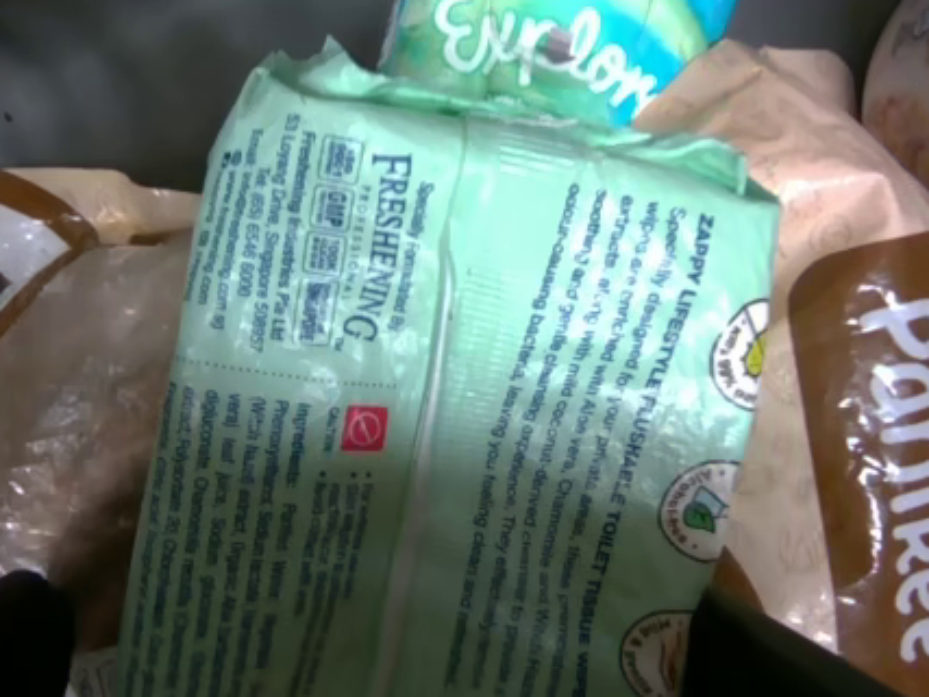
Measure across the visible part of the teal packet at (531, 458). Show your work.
Real size ≈ 6.4 cm
Edge pixels: (169, 388), (727, 496)
Size in the image = √((727 - 169)² + (496 - 388)²) = 568 px
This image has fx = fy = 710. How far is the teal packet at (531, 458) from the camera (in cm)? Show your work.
Distance = focal length · real size / size in the image = 710 · 6.4 / 568 = 8.0 cm
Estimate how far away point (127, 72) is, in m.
0.139
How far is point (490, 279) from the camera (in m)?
0.076
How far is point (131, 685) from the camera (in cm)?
8.1
